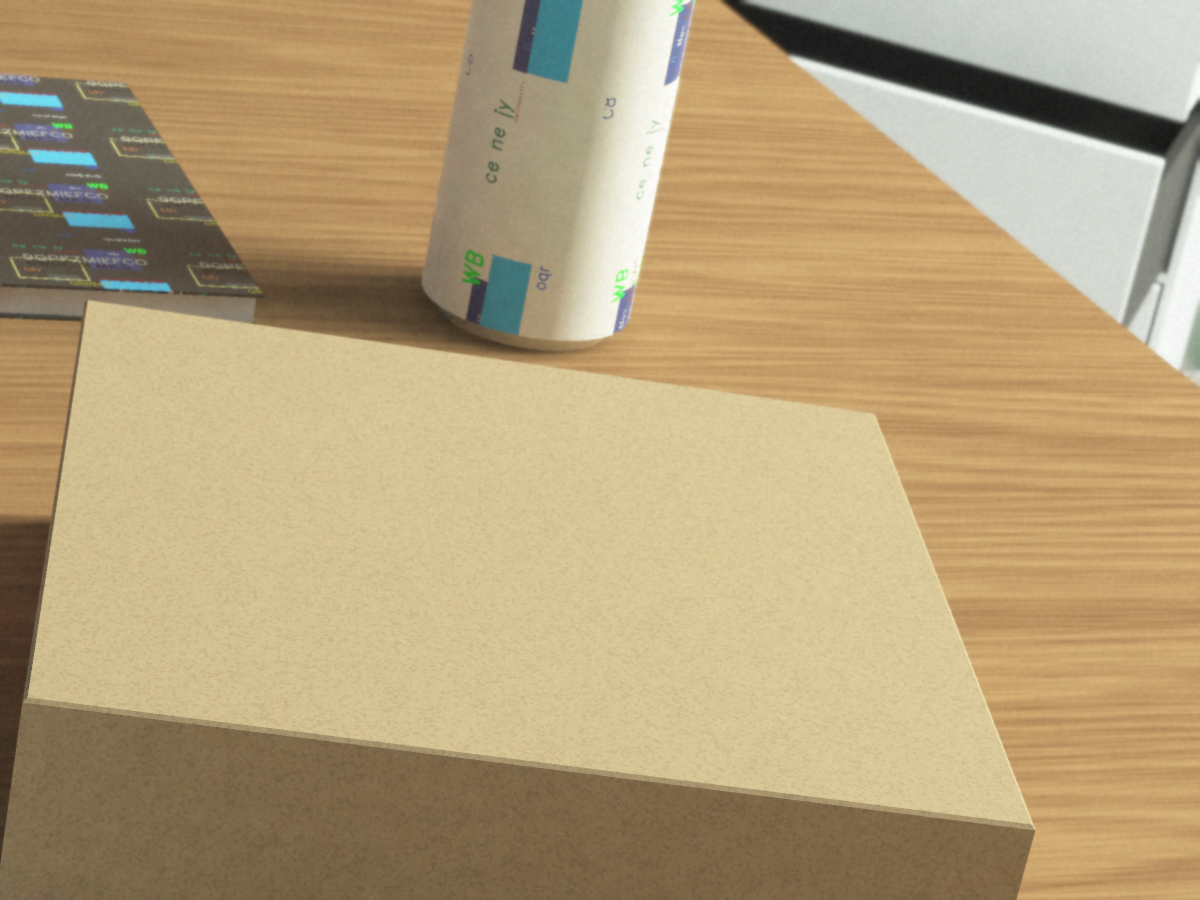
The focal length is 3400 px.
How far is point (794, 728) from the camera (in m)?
0.691
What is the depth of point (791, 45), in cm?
268.5
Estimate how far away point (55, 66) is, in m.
1.176
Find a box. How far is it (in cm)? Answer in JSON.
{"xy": [484, 640], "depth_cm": 70.1}
